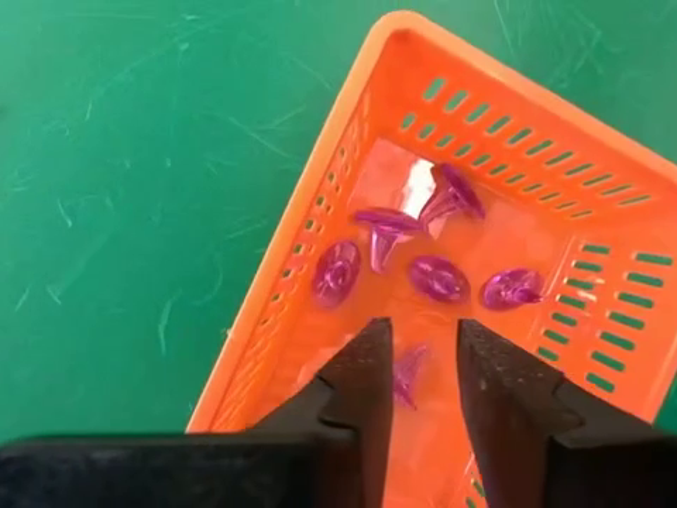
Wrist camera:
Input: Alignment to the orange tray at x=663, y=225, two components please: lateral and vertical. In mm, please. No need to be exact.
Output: 74 mm right and 18 mm up
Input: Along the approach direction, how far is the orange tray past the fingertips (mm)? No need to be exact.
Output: 36 mm
